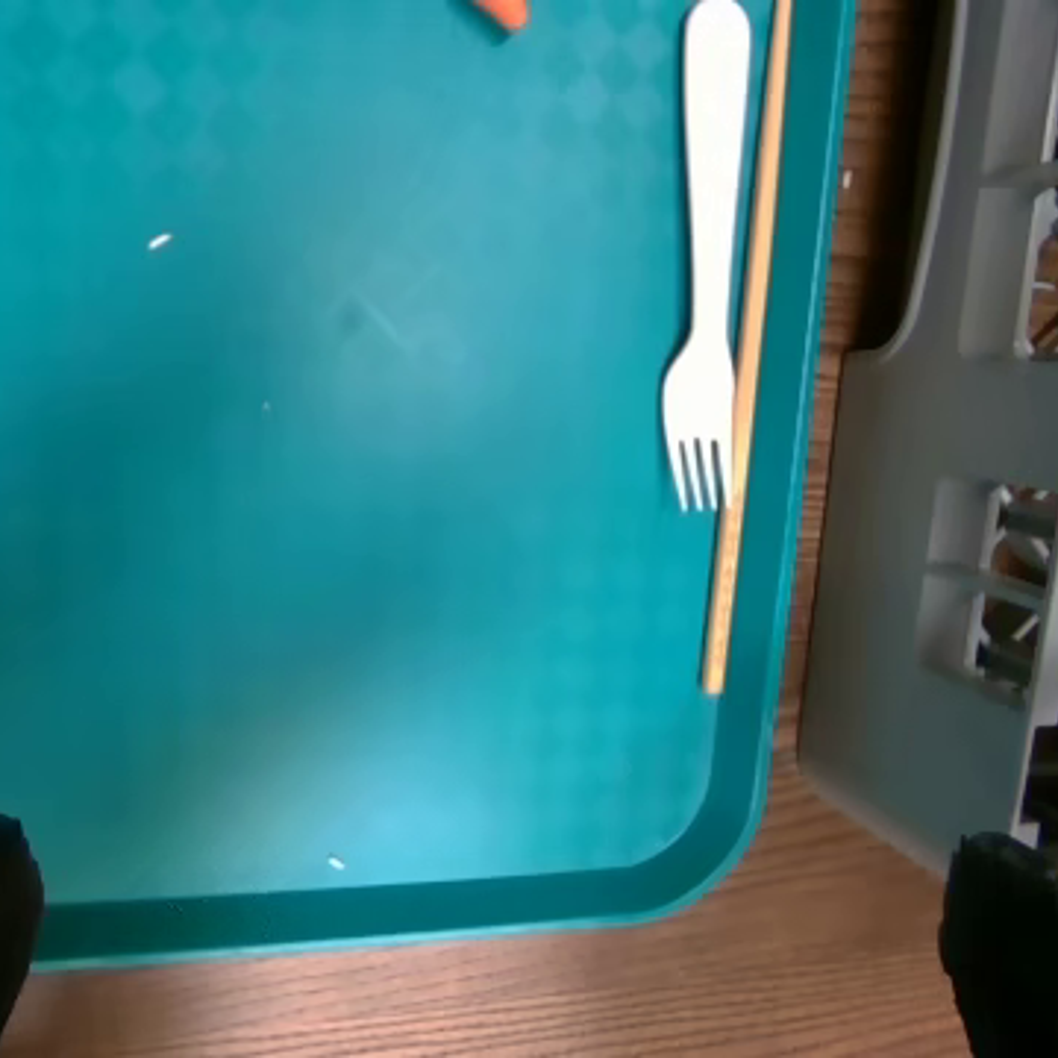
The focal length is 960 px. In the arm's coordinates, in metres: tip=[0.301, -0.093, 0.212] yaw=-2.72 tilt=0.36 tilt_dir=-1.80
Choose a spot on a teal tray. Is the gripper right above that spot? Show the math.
Teal tray: at (251, 553)
Going straight down, the gripper lands at: (335, 522)
Error right in the picture ≈ -0.026 m
Error up in the picture ≈ -0.009 m
Picture right, in the arm's axes = (cos(yaw), sin(yaw)) = (cos(-2.72), sin(-2.72)) = (-0.912, -0.409)
Picture up, in the arm's axes = (-sin(yaw), cos(yaw)) = (0.409, -0.912)
Move = error right × picture right + error up × picture up = -0.026 × (-0.912, -0.409) + (-0.009) × (0.409, -0.912) = (0.020, 0.019) m
Goal = tip + move = (0.301, -0.093) + (0.020, 0.019) = (0.321, -0.074) m
Length of the move = √(0.020² + 0.019²) = 0.028 m
Lined up (within 0.02 m)? 0.028 ≥ 0.02, so no
